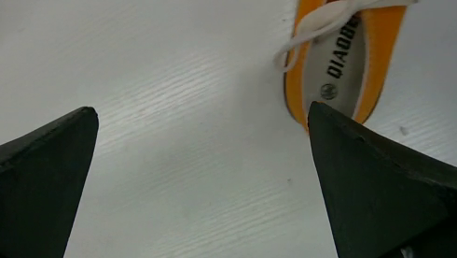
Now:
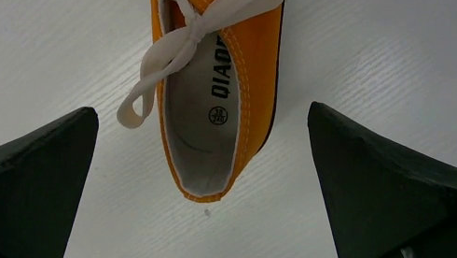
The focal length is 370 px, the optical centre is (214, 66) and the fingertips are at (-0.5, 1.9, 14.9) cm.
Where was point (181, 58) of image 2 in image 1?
[338, 21]
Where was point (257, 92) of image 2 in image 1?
[377, 69]
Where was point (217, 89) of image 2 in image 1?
[333, 69]
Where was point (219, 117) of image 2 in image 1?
[329, 93]
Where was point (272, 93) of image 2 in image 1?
[383, 77]
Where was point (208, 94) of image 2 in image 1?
[324, 72]
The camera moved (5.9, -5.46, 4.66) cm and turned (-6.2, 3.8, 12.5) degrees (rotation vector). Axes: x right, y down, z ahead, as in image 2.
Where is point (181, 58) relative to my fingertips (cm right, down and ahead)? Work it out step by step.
Match in image 1: (338, 21)
Lens distortion: small
Corrected for the turn = (338, 21) rotated by (6.2, -3.8, -12.5) degrees = (297, -42)
Disparity in x = 297 - 181 = 116 px
Pixels from centre = 297 - 214 = 83 px
Depth = (focal length × move right - pixels from centre × move ahead) / disparity = (370 × 5.9 - 83 × 4.66) / 116 = (2183 - 386.78) / 116 = 1796.22 / 116 = 15.5 cm
Right of the camera = (x - centre x) × depth / focal length = (181 - 214) × 15.5 / 370 = -1.4 cm
Down from the camera = (y - centre y) × depth / focal length = (58 - 66) × 15.5 / 370 = -0.3 cm
Offset = (right, down, depth) - fingertips = (-1.4, -0.3, 15.5) - (-0.5, 1.9, 14.9) = (-0.9, -2.2, 0.6) cm
Between the fingers? no
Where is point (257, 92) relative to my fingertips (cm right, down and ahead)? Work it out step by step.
Match in image 1: (377, 69)
Lens distortion: small
Corrected for the turn = (377, 69) rotated by (6.2, -3.8, -12.5) degrees = (343, -3)
Disparity in y = -3 - 92 = -95 px
Pixels from centre = -3 - 66 = -69 px
Depth = (focal length × move down - pixels from centre × move ahead) / disparity = (370 × (-5.46) - (-69) × 4.66) / (-95) = (-2020.2 - (-321.54)) / (-95) = -1698.66 / (-95) = 17.9 cm
Right of the camera = (x - centre x) × depth / focal length = (257 - 214) × 17.9 / 370 = 2.1 cm
Down from the camera = (y - centre y) × depth / focal length = (92 - 66) × 17.9 / 370 = 1.3 cm
Offset = (right, down, depth) - fingertips = (2.1, 1.3, 17.9) - (-0.5, 1.9, 14.9) = (2.6, -0.6, 3.0) cm
Between the fingers? no
